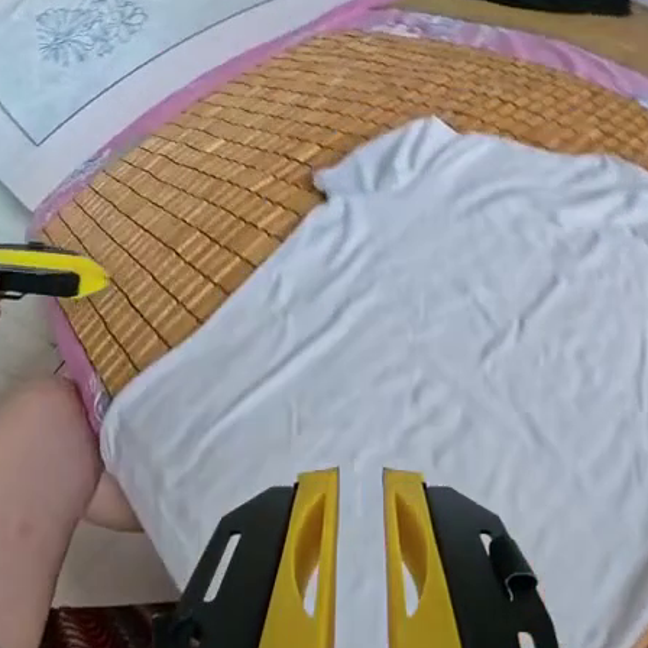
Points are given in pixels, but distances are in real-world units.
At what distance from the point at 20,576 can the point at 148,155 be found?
2.319 feet

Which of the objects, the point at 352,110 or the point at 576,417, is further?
the point at 352,110

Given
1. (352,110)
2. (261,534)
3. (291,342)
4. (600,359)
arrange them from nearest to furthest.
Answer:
(261,534) < (600,359) < (291,342) < (352,110)

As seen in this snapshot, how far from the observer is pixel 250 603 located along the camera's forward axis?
6.3 cm

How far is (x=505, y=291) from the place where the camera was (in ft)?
1.13

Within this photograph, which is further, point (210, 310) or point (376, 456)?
point (210, 310)

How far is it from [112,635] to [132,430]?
29.2 centimetres

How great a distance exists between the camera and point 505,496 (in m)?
0.24

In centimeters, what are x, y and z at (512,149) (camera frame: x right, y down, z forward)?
(21.9, -22.9, 46.6)

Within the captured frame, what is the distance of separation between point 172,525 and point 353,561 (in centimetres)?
17.0

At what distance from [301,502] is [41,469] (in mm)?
415

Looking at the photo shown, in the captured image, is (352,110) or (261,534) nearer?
(261,534)

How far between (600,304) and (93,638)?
0.66m

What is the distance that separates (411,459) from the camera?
277 millimetres

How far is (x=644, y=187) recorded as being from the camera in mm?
384

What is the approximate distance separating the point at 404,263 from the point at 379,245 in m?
0.04

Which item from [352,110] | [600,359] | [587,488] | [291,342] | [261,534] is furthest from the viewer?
[352,110]

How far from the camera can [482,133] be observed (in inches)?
19.62

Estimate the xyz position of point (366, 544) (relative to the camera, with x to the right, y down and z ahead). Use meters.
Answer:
(0.029, 0.150, 0.248)

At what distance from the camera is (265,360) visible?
0.36m

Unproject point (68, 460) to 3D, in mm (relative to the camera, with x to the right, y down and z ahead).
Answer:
(-289, 129, 388)

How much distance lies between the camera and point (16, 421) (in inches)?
14.81

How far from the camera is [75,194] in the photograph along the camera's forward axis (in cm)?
77.0
